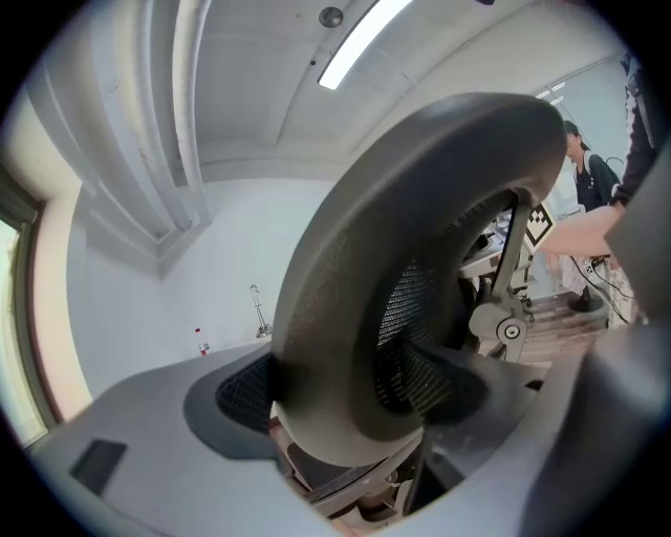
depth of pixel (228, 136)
1.54 metres.
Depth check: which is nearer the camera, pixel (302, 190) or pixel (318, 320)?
Pixel (318, 320).
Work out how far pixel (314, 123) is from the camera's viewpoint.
1.97 metres.
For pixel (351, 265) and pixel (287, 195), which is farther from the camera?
Pixel (287, 195).
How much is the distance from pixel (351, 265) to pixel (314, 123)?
2.97 metres.
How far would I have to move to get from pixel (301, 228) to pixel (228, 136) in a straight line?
1.75 metres.
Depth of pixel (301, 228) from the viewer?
1.76 metres.
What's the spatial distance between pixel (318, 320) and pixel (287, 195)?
2.02 metres.
